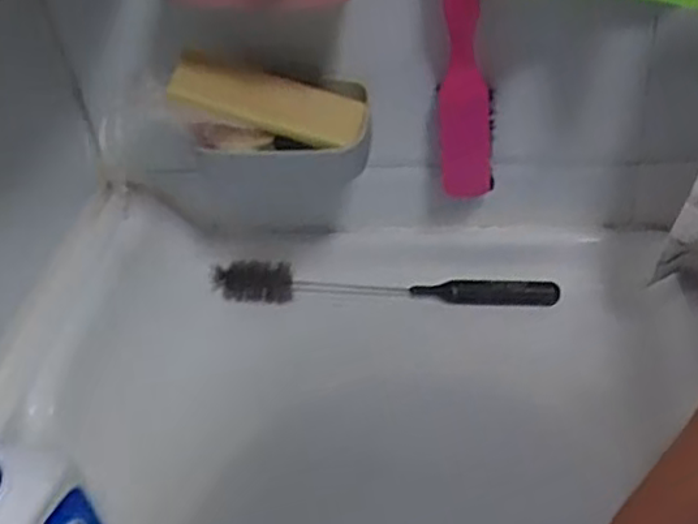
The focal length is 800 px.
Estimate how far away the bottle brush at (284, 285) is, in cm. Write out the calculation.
Opposite edges: (212, 281), (559, 287)
Physical span parallel to the image plane: about 29.7 cm
Span in pixels = sqrt((559 - 212)^2 + (287 - 281)^2) = 347 px
Depth = focal length * physical span / span in pixels = 800 * 29.7 / 347 = 68.5 cm
